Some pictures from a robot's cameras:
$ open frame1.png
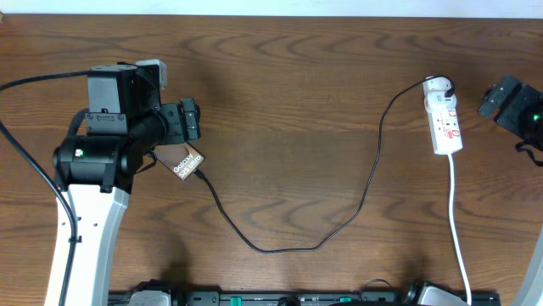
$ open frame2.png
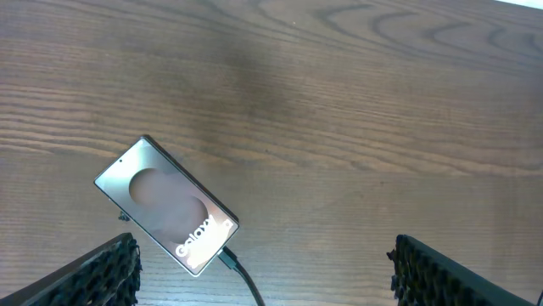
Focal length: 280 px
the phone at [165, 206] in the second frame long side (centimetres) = 16
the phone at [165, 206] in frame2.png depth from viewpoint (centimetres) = 33
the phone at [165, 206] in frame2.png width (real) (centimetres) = 8
